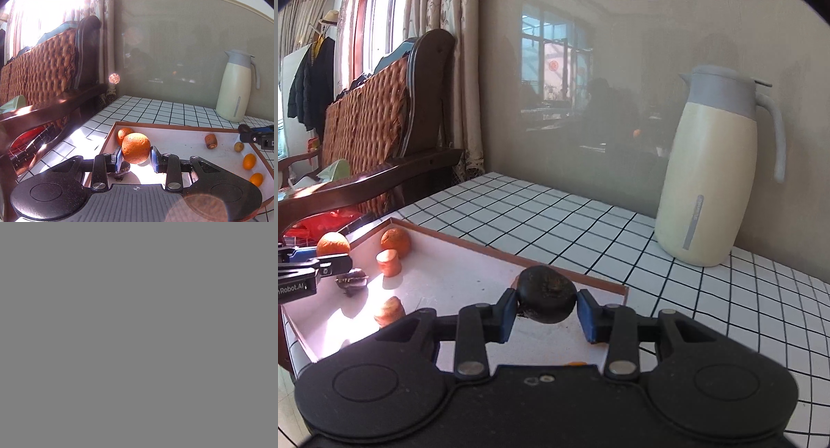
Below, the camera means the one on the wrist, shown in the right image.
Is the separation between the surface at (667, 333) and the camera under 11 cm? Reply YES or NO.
YES.
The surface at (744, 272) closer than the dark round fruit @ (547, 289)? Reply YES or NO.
NO.
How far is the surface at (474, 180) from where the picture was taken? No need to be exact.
59 cm.
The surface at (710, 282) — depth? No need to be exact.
29 cm.
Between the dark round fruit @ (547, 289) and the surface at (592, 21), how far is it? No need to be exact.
51 cm.
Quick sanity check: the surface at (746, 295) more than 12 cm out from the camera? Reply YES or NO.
YES.
